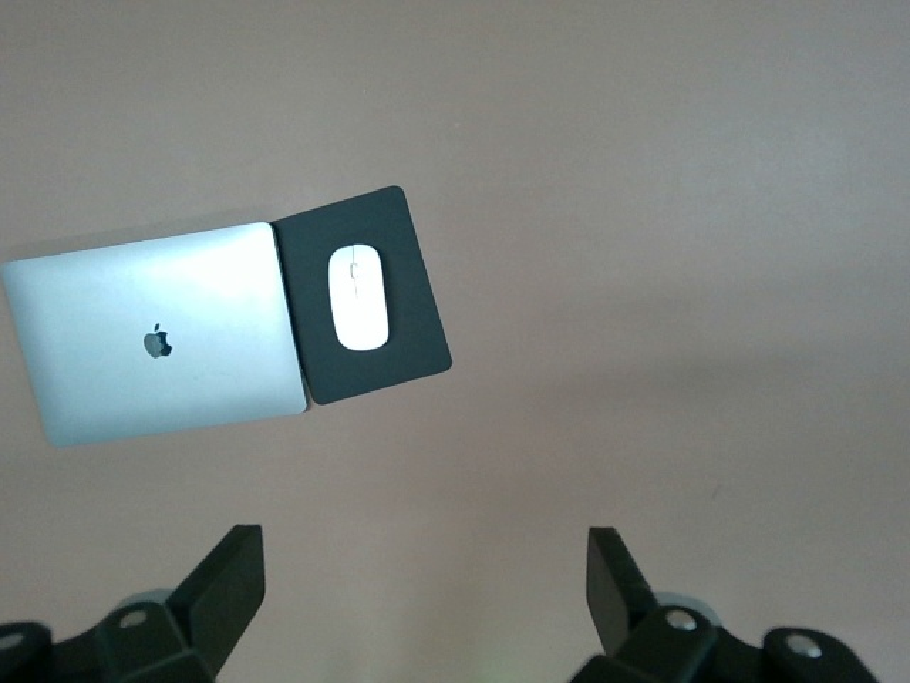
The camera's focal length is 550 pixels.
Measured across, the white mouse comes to 57 mm.
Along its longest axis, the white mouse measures 112 mm.
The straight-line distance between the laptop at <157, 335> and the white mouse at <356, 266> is 233 mm.
